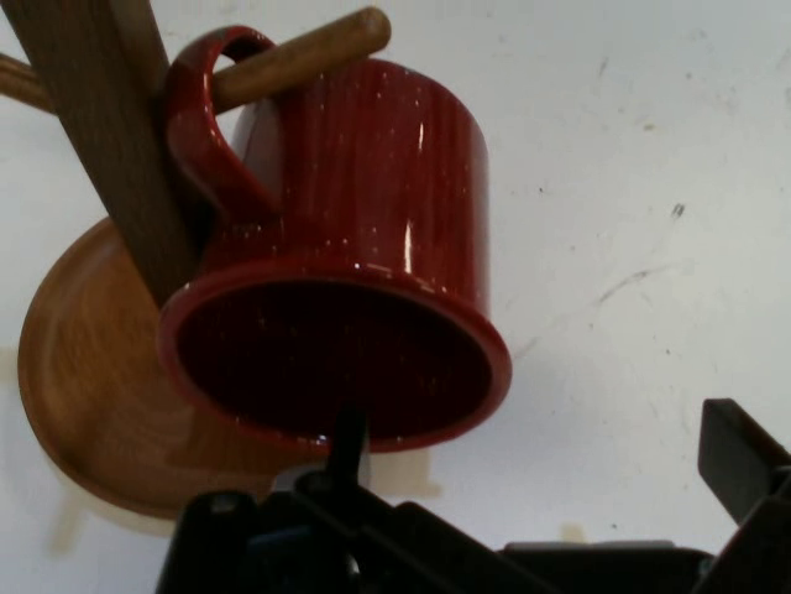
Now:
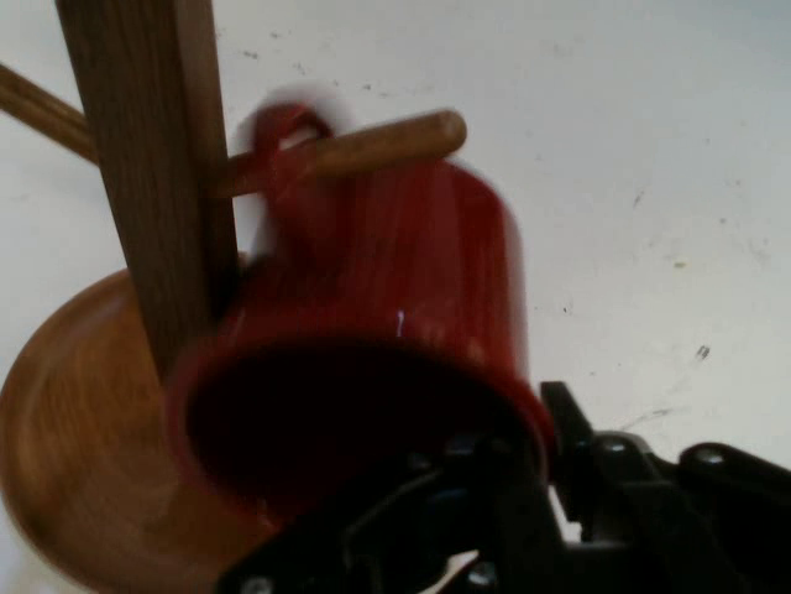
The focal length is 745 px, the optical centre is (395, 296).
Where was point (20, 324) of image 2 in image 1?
[23, 282]
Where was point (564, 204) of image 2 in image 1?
[530, 86]
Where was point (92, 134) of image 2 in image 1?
[42, 84]
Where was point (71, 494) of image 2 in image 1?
[99, 427]
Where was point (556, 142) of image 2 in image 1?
[516, 24]
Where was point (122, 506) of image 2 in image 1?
[149, 431]
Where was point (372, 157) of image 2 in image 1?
[307, 66]
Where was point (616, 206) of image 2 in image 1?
[581, 79]
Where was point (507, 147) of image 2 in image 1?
[467, 36]
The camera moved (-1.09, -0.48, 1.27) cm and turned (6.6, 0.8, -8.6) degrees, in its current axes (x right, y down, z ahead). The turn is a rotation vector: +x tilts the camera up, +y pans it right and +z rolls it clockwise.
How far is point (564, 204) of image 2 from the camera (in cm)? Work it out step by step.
Same point in image 1: (530, 86)
Lens distortion: small
Corrected for the turn = (530, 86) rotated by (-6.6, -0.8, 8.6) degrees = (539, 197)
Shift in x = 539 - 564 = -25 px
Pixels from centre = 539 - 395 = 144 px
Depth = (focal length * move right - pixels from centre * move ahead) / shift = (745 * (-1.09) - 144 * 1.27) / (-25) = (-812.05 - 182.88) / (-25) = -994.93 / (-25) = 39.8 cm
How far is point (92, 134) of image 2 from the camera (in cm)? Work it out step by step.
Same point in image 1: (42, 84)
Lens distortion: small
Corrected for the turn = (42, 84) rotated by (-6.6, -0.8, 8.6) degrees = (68, 123)
Shift in x = 68 - 92 = -24 px
Pixels from centre = 68 - 395 = -327 px
Depth = (focal length * move right - pixels from centre * move ahead) / shift = (745 * (-1.09) - (-327) * 1.27) / (-24) = (-812.05 - (-415.29)) / (-24) = -396.76 / (-24) = 16.5 cm
